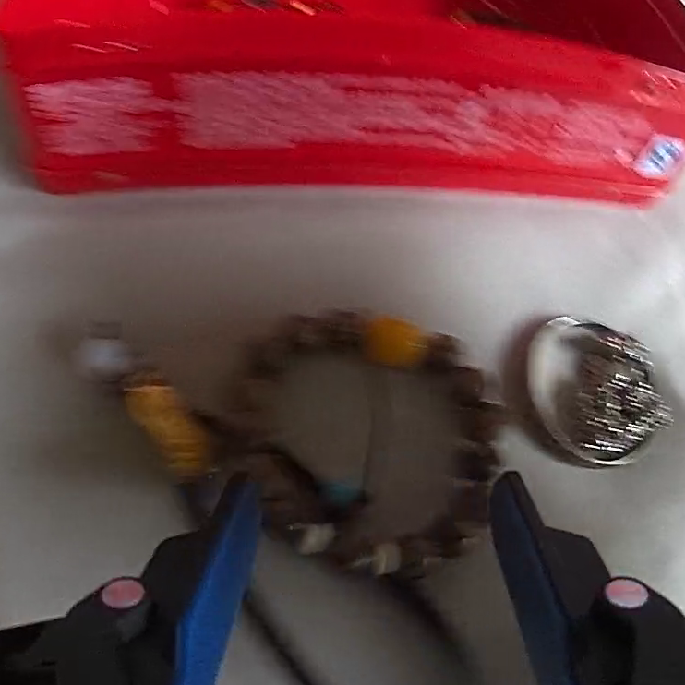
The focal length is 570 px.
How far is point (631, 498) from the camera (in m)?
0.155
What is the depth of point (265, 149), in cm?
16.4
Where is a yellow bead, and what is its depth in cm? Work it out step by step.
Location: (392, 341)
Edge pixels: (365, 335), (427, 351)
Size in pixels = √((427 - 365)² + (351 - 335)²) = 64 px
Real size ≈ 1.7 cm
Distance = focal length · real size / size in pixels = 570 · 1.7 / 64 = 15.1 cm
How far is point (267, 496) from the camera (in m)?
0.129
